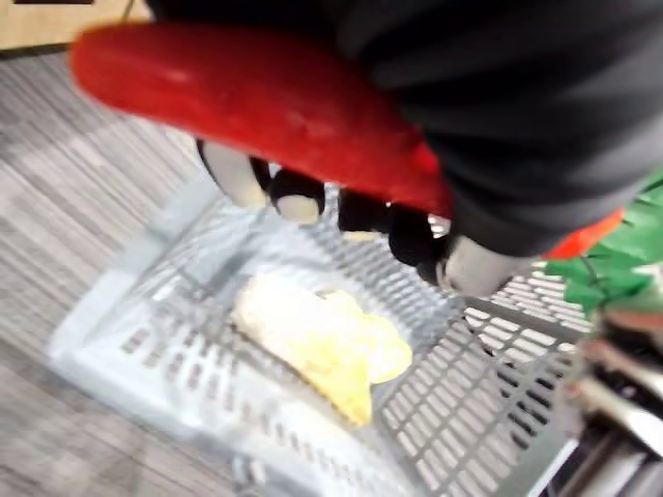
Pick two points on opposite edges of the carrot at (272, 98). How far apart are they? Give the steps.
True size ≈ 2.7 cm
Endpoints: (253, 154), (295, 35)
Size in the image = sqrt((295 - 253)^2 + (154 - 35)^2) = 126 px
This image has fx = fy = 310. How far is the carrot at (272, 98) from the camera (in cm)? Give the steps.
Distance from the camera = focal length * true size / size in the image = 310 * 2.7 / 126 = 6.6 cm
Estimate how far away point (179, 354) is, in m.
0.178
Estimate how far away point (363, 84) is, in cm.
6.8
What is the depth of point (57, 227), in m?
0.489
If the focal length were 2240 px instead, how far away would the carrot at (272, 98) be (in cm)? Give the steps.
Distance from the camera = focal length * true size / size in the image = 2240 * 2.7 / 126 = 48.0 cm
